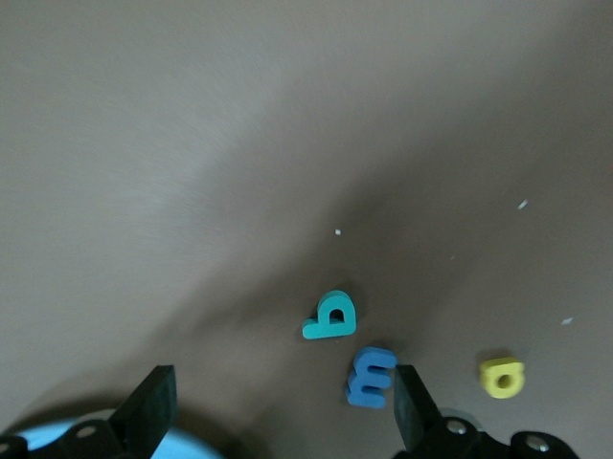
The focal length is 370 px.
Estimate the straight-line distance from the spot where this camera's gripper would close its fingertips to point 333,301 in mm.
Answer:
60

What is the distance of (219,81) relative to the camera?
0.194 m

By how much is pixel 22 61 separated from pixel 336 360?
232 millimetres

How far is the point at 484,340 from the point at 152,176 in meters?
0.225

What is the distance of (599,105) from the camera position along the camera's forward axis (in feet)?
0.724

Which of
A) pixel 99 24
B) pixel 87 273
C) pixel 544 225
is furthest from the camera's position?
pixel 544 225

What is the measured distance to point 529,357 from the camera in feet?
0.802

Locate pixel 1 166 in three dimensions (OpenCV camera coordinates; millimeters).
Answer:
(-157, -34, 188)

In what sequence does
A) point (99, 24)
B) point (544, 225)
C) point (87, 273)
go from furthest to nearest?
1. point (544, 225)
2. point (87, 273)
3. point (99, 24)

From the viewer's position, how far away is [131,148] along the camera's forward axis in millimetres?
195

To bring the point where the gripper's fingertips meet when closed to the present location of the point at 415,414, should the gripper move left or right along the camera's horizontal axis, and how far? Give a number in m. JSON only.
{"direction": "right", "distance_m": 0.044}

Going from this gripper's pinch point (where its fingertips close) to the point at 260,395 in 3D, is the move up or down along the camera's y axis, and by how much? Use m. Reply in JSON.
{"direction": "down", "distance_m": 0.037}

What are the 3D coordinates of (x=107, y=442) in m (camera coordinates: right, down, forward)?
(-0.054, 0.056, 0.099)

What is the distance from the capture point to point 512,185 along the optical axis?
223 millimetres

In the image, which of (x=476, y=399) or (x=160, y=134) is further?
(x=476, y=399)

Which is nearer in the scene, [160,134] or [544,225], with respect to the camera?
[160,134]

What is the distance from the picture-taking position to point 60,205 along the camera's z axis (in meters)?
0.195

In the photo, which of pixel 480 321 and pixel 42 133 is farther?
pixel 480 321

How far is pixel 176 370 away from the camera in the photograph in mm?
217

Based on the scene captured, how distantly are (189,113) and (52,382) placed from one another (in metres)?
0.170

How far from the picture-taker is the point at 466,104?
0.694ft

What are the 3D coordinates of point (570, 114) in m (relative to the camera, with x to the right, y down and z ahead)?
(0.156, -0.071, 0.219)

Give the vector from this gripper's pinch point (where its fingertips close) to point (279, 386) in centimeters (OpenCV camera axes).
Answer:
(-0.8, 3.2, 6.3)

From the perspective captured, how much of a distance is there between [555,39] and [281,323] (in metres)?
0.228

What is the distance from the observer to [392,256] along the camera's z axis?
0.222m

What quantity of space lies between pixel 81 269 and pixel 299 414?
15.4cm

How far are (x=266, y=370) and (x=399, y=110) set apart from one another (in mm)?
171
